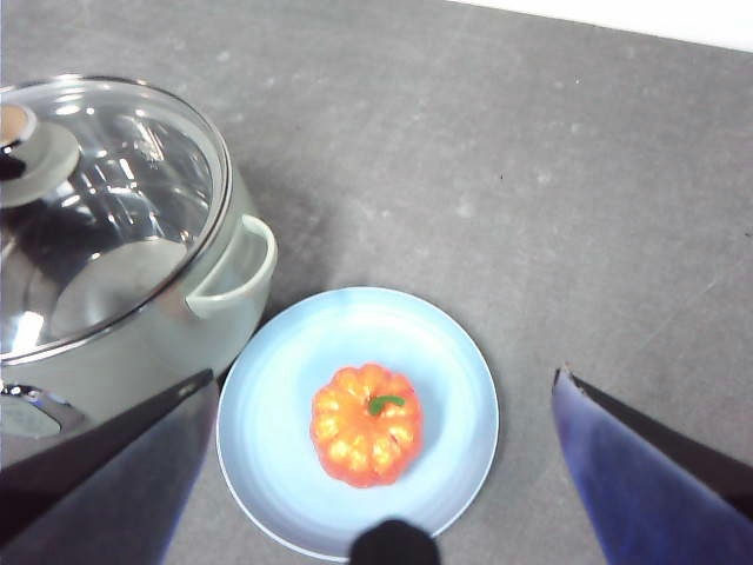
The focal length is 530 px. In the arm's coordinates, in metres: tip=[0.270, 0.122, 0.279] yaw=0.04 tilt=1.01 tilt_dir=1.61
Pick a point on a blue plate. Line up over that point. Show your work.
Blue plate: pixel (333, 330)
Where the gripper would land: (381, 562)
Offset right in the picture ≈ -0.040 m
Offset up in the picture ≈ 0.166 m
Picture right, in the arm's axes = (cos(yaw), sin(yaw)) = (cos(0.04), sin(0.04)) = (0.999, 0.040)
Picture up, in the arm's axes = (-sin(yaw), cos(yaw)) = (-0.040, 0.999)
Move = offset right * picture right + offset up * picture up = -0.040 * (0.999, 0.040) + 0.166 * (-0.040, 0.999) = (-0.047, 0.164) m
Target = tip + move = (0.270, 0.122) + (-0.047, 0.164) = (0.223, 0.286) m
Distance to move = sqrt((-0.047)^2 + 0.164^2) = 0.171 m
Lined up before moving (within 0.02 m)? 0.171 >= 0.02, so no
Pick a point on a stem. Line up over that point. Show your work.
Stem: pixel (378, 403)
Where the gripper would land: (381, 562)
Offset right in the picture ≈ -0.003 m
Offset up in the picture ≈ 0.078 m
Picture right, in the arm's axes = (cos(yaw), sin(yaw)) = (cos(0.04), sin(0.04)) = (0.999, 0.040)
Picture up, in the arm's axes = (-sin(yaw), cos(yaw)) = (-0.040, 0.999)
Move = offset right * picture right + offset up * picture up = -0.003 * (0.999, 0.040) + 0.078 * (-0.040, 0.999) = (-0.006, 0.078) m
Target = tip + move = (0.270, 0.122) + (-0.006, 0.078) = (0.264, 0.200) m
Distance to move = sqrt((-0.006)^2 + 0.078^2) = 0.078 m
Lined up before moving (within 0.02 m)? 0.078 >= 0.02, so no
